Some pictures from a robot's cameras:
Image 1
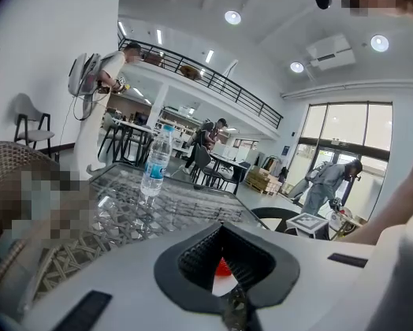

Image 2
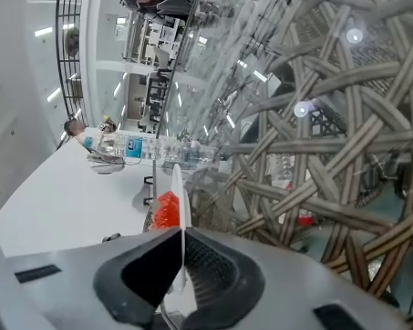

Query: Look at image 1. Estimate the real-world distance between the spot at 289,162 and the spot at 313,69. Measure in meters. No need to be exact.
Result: 3.6
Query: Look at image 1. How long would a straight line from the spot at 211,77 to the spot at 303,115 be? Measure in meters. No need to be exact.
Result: 3.6
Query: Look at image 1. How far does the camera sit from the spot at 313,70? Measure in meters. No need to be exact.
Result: 2.5
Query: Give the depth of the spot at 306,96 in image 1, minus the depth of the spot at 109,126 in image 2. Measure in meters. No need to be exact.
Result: 1.9
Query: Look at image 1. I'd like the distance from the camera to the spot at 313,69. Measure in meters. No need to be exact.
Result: 2.5
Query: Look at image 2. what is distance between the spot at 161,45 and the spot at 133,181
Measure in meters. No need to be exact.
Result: 3.2
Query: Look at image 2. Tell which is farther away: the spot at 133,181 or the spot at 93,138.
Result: spot at 133,181
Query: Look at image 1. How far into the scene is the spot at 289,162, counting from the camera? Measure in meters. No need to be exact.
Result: 3.7
